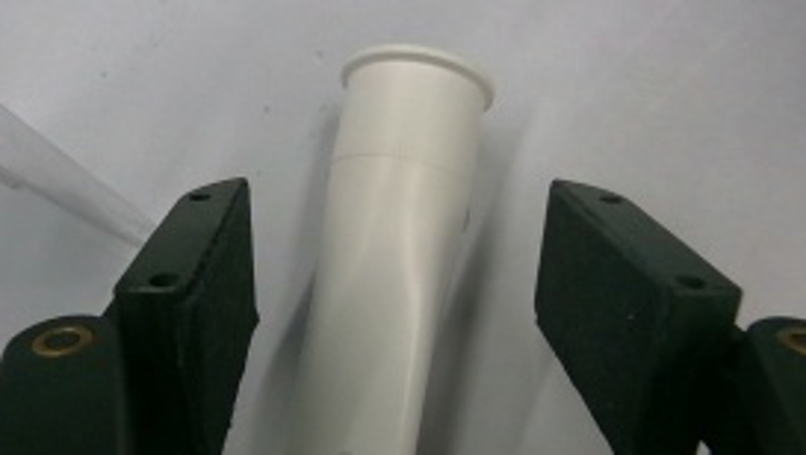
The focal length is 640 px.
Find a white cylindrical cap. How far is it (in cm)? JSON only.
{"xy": [420, 93], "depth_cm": 10.1}
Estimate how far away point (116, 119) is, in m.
0.135
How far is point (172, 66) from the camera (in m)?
0.136
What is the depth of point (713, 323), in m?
0.068
